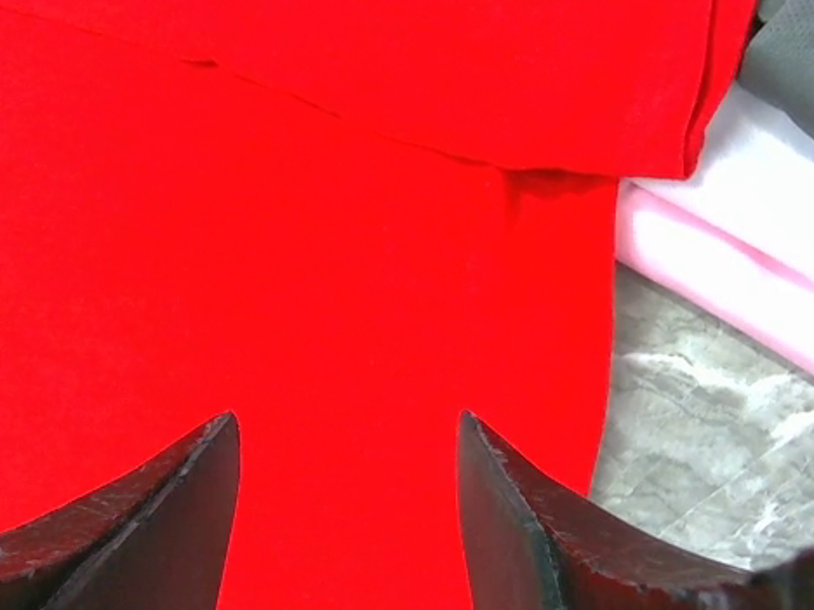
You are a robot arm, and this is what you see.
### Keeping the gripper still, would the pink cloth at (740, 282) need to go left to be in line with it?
Yes.

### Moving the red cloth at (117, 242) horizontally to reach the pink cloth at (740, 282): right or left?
right

